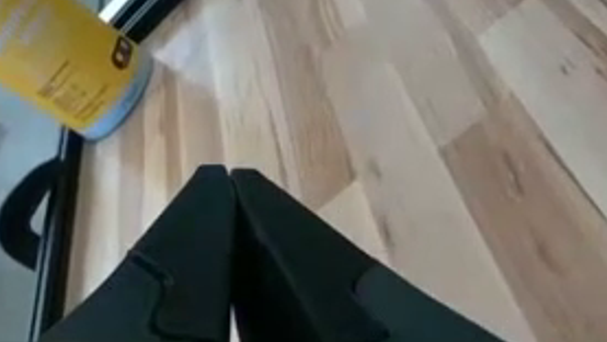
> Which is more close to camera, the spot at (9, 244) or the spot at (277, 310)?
spot at (277, 310)
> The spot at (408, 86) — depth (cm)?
40.0
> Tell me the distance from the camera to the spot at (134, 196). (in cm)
56.3
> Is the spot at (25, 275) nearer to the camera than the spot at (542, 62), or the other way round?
spot at (542, 62)
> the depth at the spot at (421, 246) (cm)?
34.0
